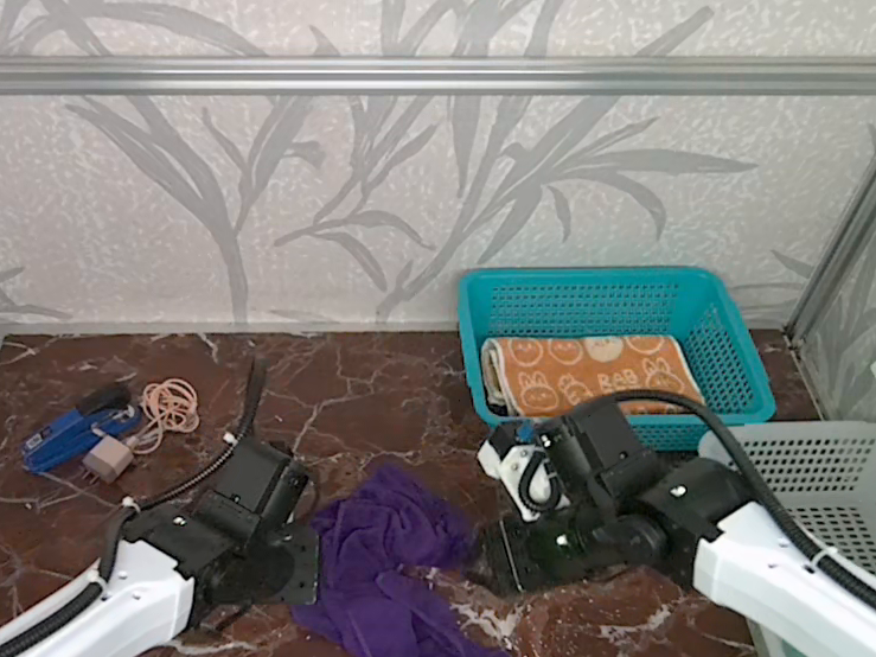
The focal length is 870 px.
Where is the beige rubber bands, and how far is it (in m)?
(170, 404), 1.148 m
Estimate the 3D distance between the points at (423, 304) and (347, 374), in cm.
16.5
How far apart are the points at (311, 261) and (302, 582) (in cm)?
56.0
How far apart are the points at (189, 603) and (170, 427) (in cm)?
54.8
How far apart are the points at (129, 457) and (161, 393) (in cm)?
10.1
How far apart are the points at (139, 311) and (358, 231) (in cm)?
34.9
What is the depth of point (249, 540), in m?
0.662
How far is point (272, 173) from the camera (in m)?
1.101
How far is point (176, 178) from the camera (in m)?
1.099
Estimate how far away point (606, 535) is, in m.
0.626
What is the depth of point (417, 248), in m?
1.192
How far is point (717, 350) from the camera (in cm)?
114.0
